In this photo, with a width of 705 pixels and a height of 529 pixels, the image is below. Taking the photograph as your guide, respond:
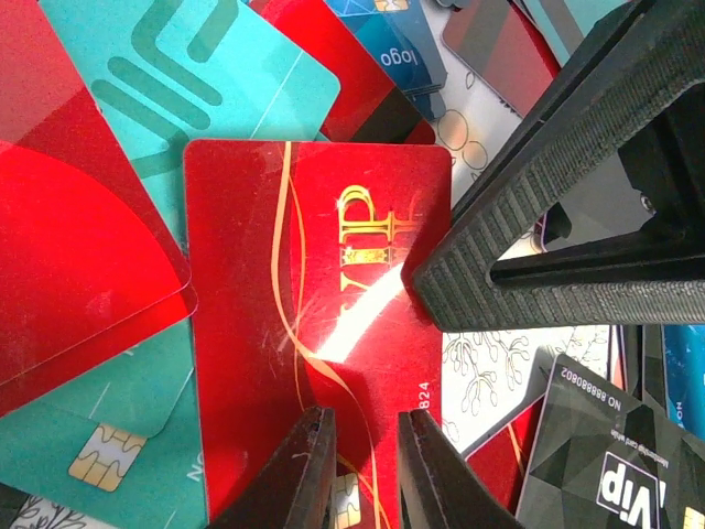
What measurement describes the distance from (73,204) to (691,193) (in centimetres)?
12.1

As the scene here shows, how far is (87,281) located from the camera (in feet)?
0.266

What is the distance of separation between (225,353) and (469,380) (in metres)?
0.065

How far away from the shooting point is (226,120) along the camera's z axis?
97mm

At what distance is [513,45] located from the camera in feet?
0.504

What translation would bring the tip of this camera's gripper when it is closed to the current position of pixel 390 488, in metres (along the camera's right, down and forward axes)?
(0.005, 0.015, 0.009)

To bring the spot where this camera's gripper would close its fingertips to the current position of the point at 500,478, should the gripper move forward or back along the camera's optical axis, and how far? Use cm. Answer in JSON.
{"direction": "forward", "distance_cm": 2.6}

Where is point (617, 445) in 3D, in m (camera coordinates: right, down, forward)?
(0.078, 0.054, 0.139)

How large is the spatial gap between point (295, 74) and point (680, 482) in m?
0.168

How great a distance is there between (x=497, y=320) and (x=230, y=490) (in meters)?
0.062

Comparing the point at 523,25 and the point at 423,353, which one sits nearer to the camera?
the point at 423,353

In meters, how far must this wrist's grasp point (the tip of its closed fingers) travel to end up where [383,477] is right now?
0.015

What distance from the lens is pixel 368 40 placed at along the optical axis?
120 millimetres

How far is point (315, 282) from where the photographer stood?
9.7 centimetres

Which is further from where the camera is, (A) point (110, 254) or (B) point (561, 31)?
(B) point (561, 31)

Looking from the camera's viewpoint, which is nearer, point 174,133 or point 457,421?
point 174,133

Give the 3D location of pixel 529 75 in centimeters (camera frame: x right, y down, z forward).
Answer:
(5.8, -6.2, 15.5)

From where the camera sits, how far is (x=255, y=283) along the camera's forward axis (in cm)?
9.3

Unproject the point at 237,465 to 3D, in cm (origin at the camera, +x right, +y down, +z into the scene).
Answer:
(-2.2, 3.8, 9.1)

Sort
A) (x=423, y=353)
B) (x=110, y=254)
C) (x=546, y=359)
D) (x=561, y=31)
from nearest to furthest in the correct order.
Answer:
(x=110, y=254)
(x=423, y=353)
(x=546, y=359)
(x=561, y=31)

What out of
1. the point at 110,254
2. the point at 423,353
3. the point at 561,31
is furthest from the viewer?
the point at 561,31

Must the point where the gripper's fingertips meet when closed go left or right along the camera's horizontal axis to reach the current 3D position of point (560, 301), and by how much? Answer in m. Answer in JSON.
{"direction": "right", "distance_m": 0.038}

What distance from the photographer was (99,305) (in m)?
0.081

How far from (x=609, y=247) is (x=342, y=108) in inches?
2.76

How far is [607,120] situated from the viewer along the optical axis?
79mm

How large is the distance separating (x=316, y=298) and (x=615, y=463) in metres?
0.107

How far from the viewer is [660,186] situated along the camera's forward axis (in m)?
0.106
